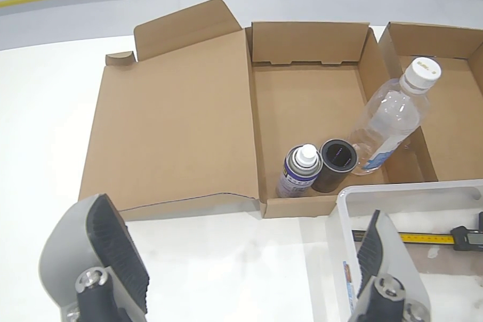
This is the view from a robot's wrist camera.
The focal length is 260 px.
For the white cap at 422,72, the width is 0.029 metres.
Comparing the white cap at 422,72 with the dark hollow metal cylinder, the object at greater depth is the dark hollow metal cylinder.
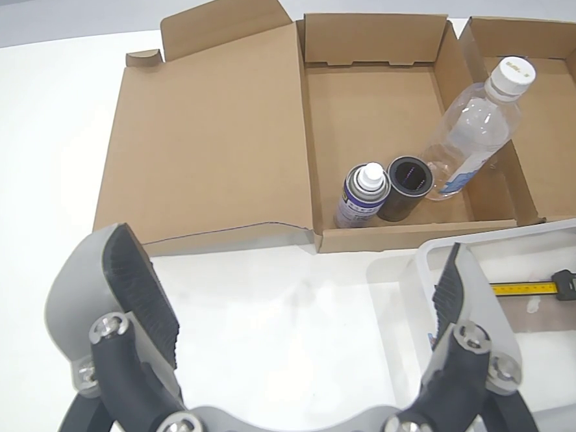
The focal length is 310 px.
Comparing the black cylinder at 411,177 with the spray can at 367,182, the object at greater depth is the black cylinder.
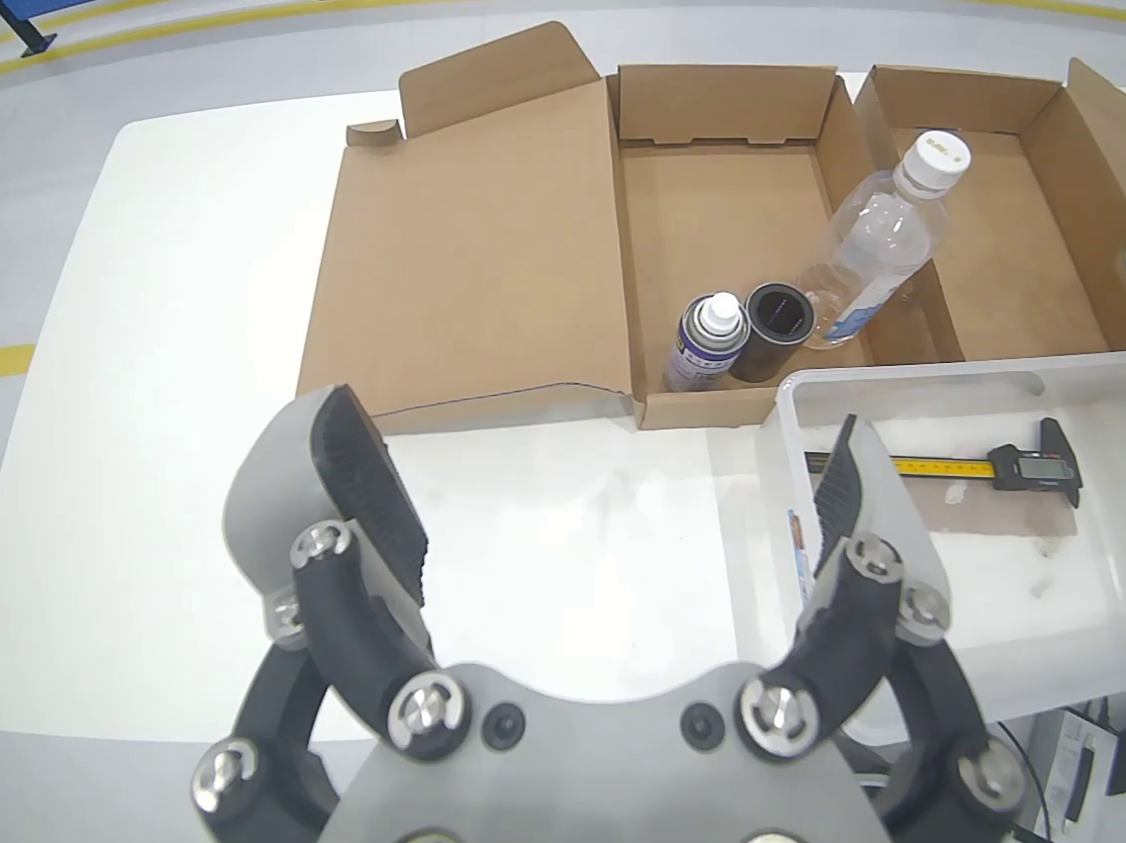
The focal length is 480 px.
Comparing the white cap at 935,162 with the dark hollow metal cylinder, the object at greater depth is the dark hollow metal cylinder.
